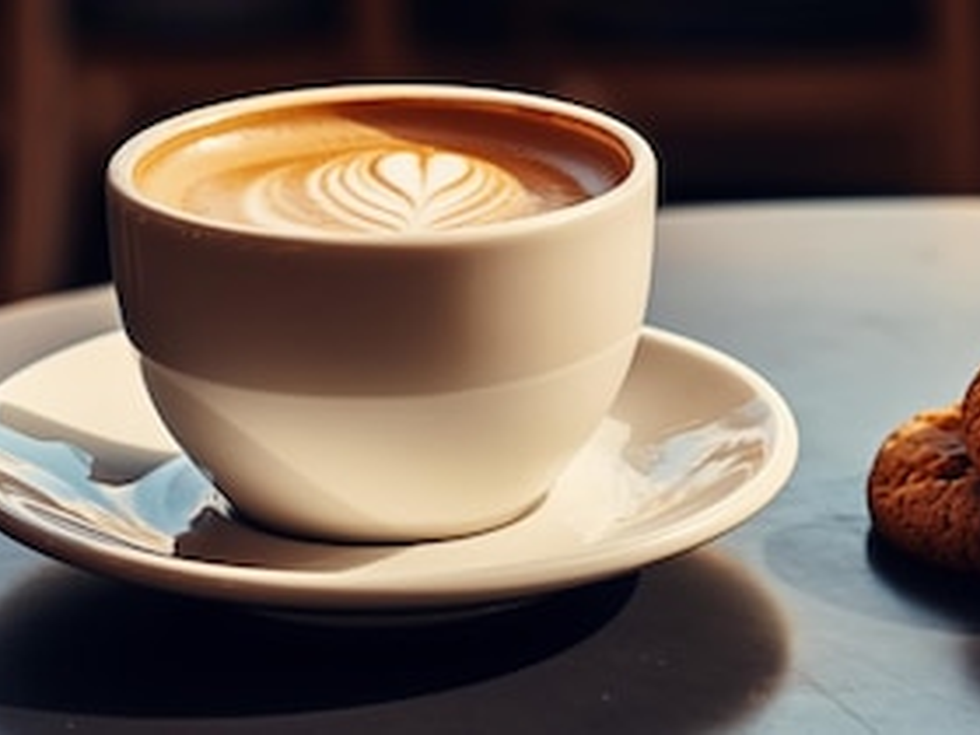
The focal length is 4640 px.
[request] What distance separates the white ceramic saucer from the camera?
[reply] Approximately 0.828 m
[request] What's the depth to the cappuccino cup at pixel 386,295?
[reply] Approximately 0.782 m
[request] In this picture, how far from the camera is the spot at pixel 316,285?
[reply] Approximately 0.781 m
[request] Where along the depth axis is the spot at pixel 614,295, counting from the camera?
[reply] Approximately 0.812 m
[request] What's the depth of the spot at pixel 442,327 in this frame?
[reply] Approximately 0.790 m
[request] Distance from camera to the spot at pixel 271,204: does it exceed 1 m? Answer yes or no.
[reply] No
